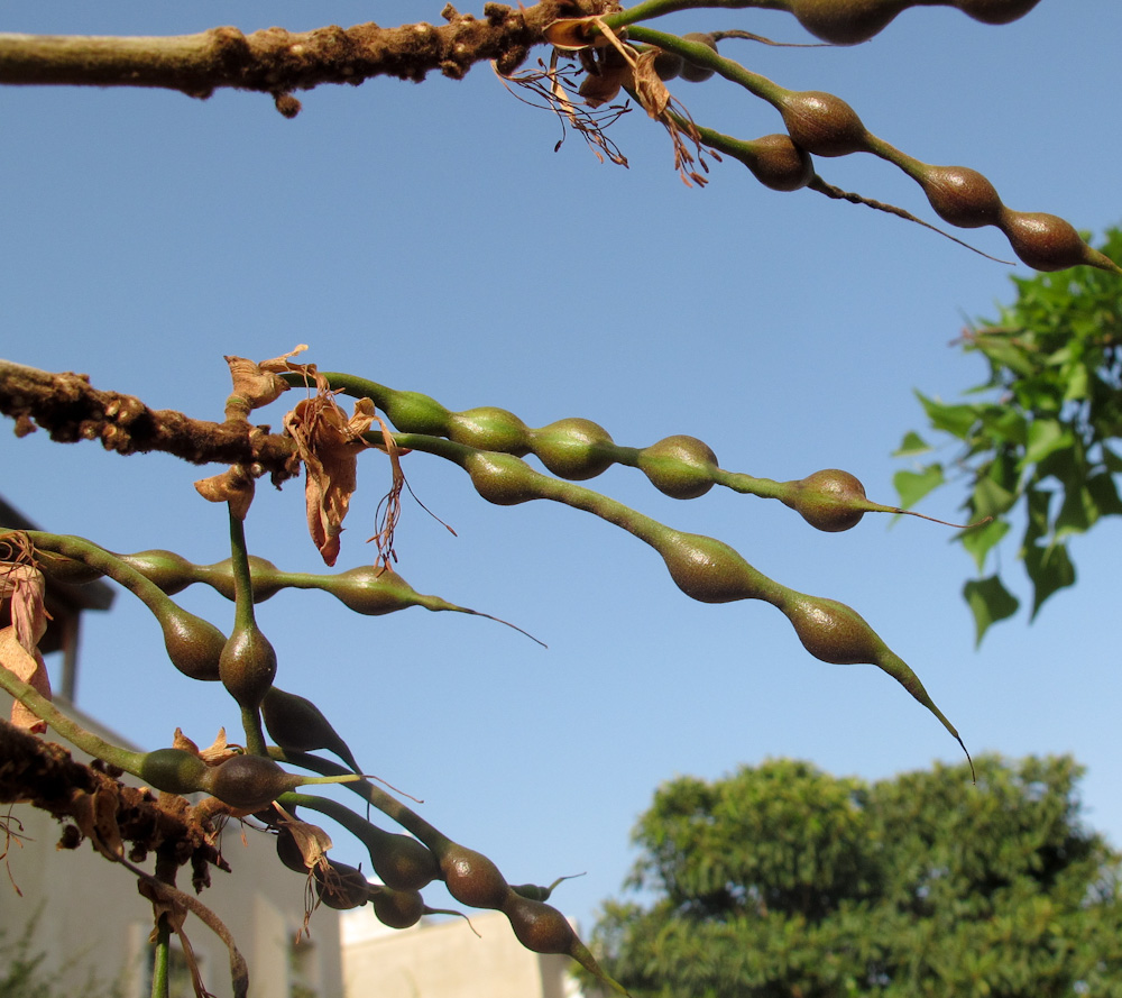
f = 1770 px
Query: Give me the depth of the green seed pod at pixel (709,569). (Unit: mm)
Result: 353
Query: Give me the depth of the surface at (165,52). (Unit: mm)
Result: 286
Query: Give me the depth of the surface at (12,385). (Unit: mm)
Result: 304
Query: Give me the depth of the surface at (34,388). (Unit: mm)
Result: 308
